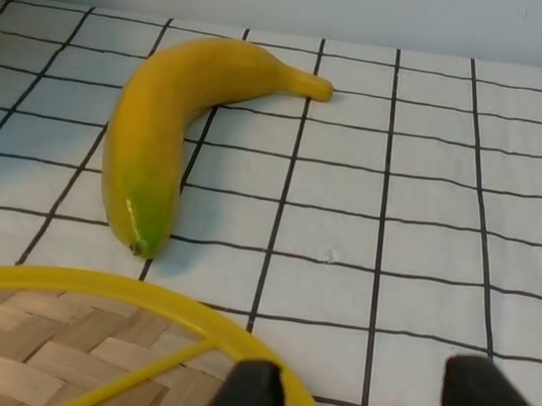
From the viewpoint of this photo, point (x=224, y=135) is 0.501 m away.
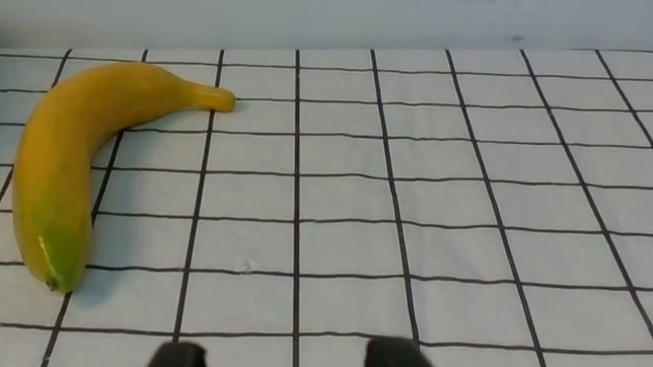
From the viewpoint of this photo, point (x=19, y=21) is 0.602 m away.
